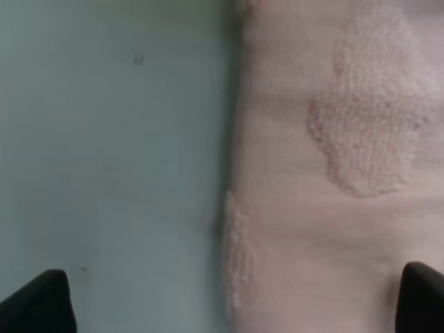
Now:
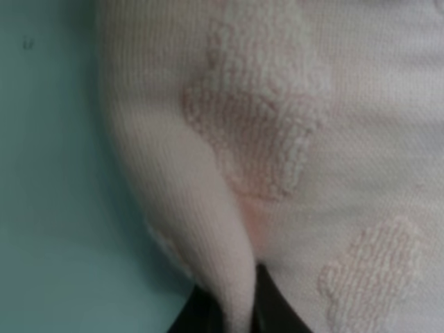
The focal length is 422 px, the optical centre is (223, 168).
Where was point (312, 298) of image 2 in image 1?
[368, 279]
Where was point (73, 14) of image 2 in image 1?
[176, 39]
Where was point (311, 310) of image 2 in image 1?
[368, 289]
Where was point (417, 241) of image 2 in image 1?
out of view
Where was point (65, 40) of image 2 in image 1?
[169, 60]
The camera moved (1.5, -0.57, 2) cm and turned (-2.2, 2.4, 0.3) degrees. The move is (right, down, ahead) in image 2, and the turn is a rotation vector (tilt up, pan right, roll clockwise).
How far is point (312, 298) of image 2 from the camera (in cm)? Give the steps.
In image 1: (368, 279)
Lens distortion: small
With the camera's turn undone = (368, 279) rotated by (2.2, -2.4, -0.3) degrees = (348, 260)
Disparity in y = 260 - 298 = -38 px
Pixels from centre = 260 - 168 = 92 px
Depth = (focal length × move down - pixels from centre × move ahead) / disparity = (422 × (-0.57) - 92 × 2) / (-38) = (-240.54 - 184) / (-38) = -424.54 / (-38) = 11.2 cm
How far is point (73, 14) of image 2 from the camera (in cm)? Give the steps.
In image 1: (176, 39)
Lens distortion: small
With the camera's turn undone = (176, 39) rotated by (2.2, -2.4, -0.3) degrees = (157, 21)
Disparity in x = 157 - 73 = 84 px
Pixels from centre = 157 - 223 = -66 px
Depth = (focal length × move right - pixels from centre × move ahead) / disparity = (422 × 1.5 - (-66) × 2) / 84 = (633 - (-132)) / 84 = 765 / 84 = 9.1 cm
